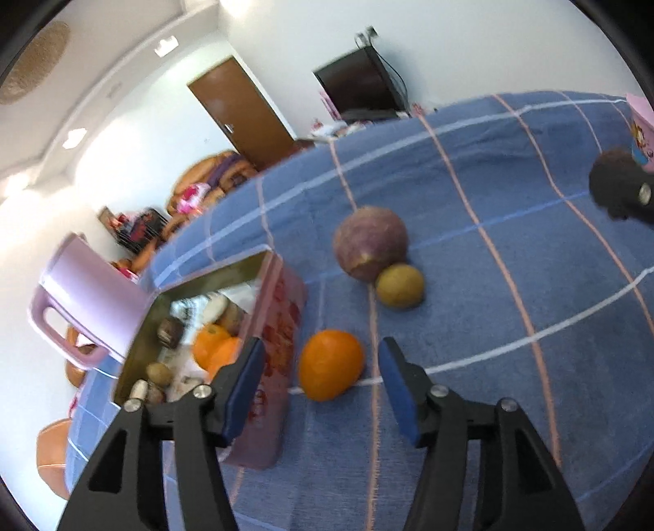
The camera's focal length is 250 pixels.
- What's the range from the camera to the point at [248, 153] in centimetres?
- 363 centimetres
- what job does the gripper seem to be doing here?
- probably sorting fruit into a container
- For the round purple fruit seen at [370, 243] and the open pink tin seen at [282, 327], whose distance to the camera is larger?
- the open pink tin
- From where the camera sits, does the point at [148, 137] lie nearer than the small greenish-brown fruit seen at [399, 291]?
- no
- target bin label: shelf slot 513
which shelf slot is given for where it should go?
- slot 513
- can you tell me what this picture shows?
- a robot gripper's view of a table with a blue checked cloth, some fruit, an open container of more items and a pitcher, in a room with a tv and a door.
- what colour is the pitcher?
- the pitcher is light purple.
